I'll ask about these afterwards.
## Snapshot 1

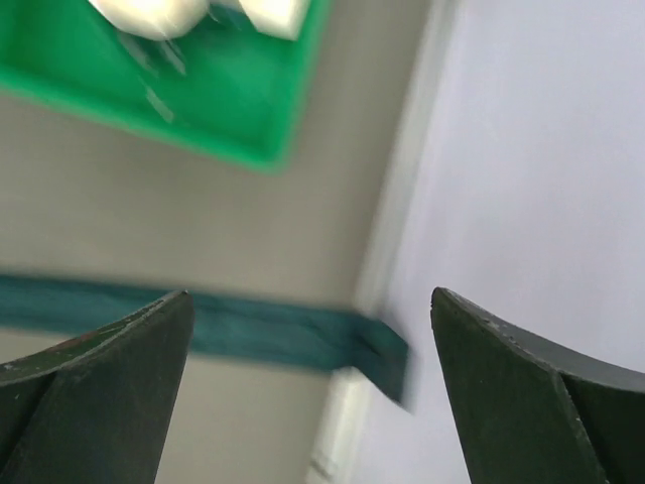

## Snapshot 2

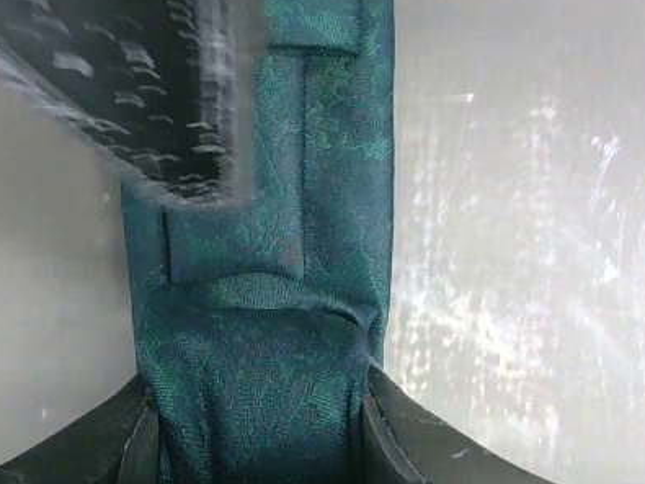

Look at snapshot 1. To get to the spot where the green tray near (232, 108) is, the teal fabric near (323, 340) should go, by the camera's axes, 9.1cm left, 23.9cm up and 3.6cm back.
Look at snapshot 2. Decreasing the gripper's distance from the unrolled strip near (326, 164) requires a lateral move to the right.
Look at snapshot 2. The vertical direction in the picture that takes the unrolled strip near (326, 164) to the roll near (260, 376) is down.
